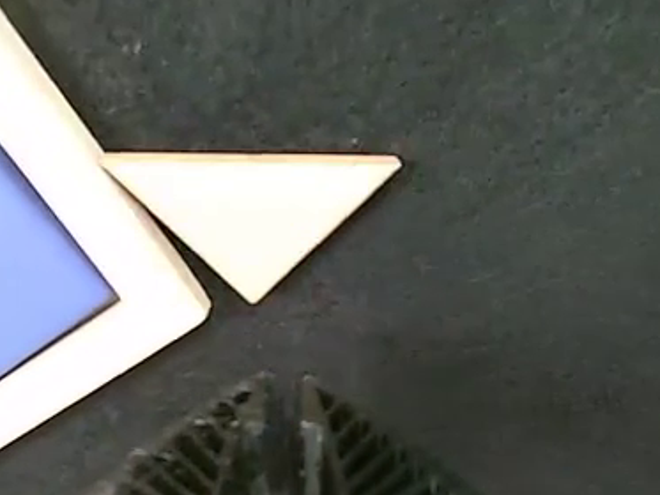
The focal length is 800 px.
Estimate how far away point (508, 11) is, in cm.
14.4
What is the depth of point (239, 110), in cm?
14.5
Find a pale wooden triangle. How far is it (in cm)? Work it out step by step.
Position in the image: (255, 211)
Opposite edges: (250, 303), (252, 154)
Span in pixels = √((252 − 250)² + (303 − 154)²) = 149 px
Physical span ≈ 2.9 cm
Distance from the camera = focal length × physical span ÷ span in pixels = 800 × 2.9 ÷ 149 = 15.6 cm
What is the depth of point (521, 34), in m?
0.146
